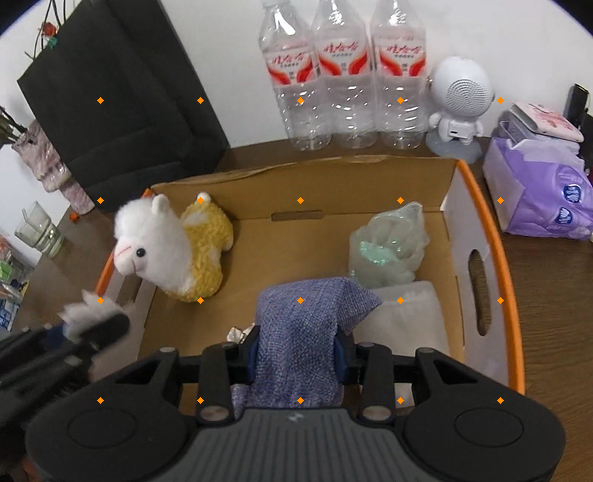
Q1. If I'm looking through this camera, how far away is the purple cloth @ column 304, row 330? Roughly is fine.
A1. The purple cloth @ column 304, row 330 sits about 12 centimetres away.

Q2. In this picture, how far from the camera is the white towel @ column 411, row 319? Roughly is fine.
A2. That's 17 centimetres.

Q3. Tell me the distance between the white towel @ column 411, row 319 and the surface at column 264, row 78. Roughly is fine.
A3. Somewhere around 34 centimetres.

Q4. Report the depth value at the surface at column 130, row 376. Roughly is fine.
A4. The surface at column 130, row 376 sits about 7 centimetres away.

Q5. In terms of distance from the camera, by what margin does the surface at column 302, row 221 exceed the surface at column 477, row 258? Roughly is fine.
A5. Roughly 10 centimetres farther from the camera.

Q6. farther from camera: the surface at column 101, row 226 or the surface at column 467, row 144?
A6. The surface at column 101, row 226, by depth.

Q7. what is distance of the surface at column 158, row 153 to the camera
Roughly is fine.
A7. Roughly 29 centimetres.

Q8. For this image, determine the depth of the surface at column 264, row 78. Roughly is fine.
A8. 30 centimetres, roughly.

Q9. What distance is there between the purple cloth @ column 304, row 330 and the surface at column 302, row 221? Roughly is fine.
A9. The distance is about 17 centimetres.

